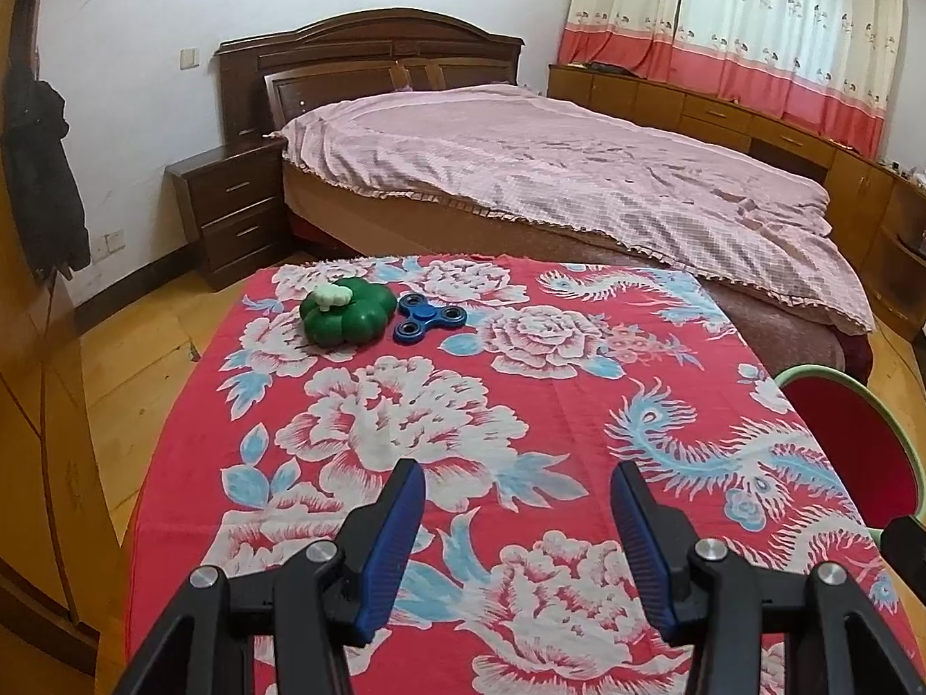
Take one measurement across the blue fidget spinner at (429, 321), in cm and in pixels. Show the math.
Physical span ≈ 5.6 cm
Edges: (403, 317), (461, 327)
Apparent span = √((461 - 403)² + (327 - 317)²) = 59 px
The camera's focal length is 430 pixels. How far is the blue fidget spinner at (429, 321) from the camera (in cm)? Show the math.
Depth = focal length × physical span / apparent span = 430 × 5.6 / 59 = 40.8 cm
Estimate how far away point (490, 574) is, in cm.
22.1
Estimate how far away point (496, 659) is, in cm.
18.2
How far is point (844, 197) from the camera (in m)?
2.04
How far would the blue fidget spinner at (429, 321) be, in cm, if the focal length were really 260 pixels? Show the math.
Depth = focal length × physical span / apparent span = 260 × 5.6 / 59 = 24.7 cm
